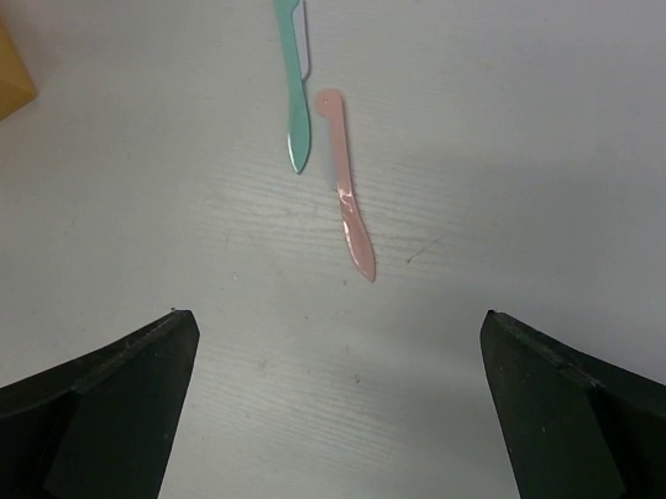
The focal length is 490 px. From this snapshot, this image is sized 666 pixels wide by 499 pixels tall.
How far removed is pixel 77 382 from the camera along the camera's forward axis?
89 millimetres

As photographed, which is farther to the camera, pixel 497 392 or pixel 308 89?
pixel 308 89

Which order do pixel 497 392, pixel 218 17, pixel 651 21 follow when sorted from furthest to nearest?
pixel 218 17 > pixel 651 21 > pixel 497 392

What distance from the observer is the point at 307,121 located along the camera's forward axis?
265 millimetres

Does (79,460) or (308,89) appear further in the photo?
(308,89)

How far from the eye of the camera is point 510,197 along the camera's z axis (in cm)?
24.6

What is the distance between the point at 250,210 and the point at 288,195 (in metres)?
0.02

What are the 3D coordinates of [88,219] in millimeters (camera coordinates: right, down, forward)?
(-145, -18, 287)

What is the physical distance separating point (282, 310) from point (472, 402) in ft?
0.36

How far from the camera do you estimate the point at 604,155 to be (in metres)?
0.24

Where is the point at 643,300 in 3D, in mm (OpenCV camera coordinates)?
(150, 25, 232)

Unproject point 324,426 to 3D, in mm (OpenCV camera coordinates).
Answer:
(-5, 94, 256)

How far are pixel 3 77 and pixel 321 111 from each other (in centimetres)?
18.1

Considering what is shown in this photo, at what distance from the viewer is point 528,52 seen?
24.8 cm

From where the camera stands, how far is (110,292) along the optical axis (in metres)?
0.28

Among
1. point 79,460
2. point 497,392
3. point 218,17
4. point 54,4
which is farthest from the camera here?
point 54,4

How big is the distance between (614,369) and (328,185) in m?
0.19

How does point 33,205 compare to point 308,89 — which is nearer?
point 308,89

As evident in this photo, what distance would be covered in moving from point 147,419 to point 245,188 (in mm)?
175

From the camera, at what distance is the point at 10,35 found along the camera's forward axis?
0.30 m

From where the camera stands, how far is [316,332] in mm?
259

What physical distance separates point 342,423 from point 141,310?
0.426 ft

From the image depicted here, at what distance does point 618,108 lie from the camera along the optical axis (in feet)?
0.78
